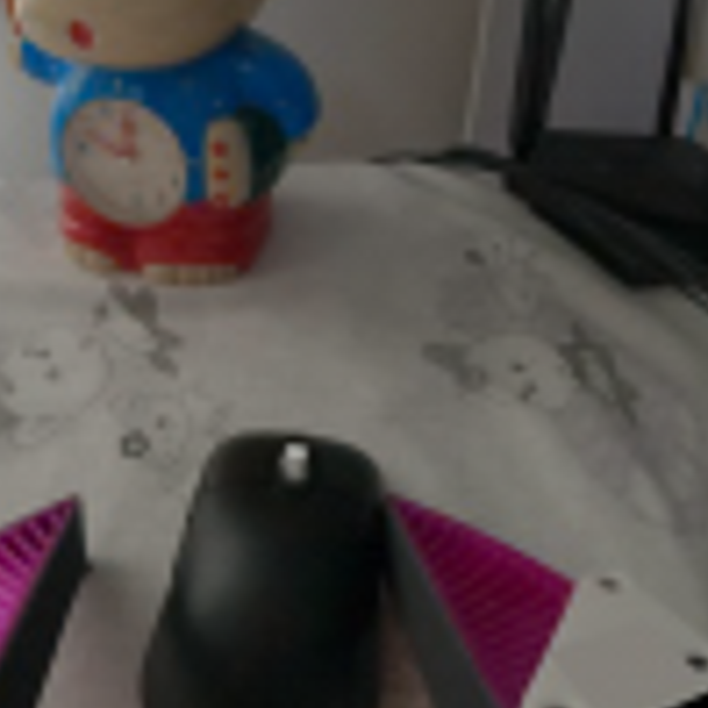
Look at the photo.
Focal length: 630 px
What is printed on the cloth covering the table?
It has faint grey cartoon-like drawings, some with little faces.
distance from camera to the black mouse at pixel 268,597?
158 mm
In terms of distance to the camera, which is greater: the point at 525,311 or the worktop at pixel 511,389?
the point at 525,311
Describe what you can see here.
A black computer mouse sits between two gripper fingers with magenta ribbed pads, above a table covered in a pale printed cloth. A painted figurine in blue and red stands at the back left, with its head partly out of view. At the back right there is a black object with a flat base, and a pale wall is behind.
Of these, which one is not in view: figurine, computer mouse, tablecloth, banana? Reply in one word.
Banana
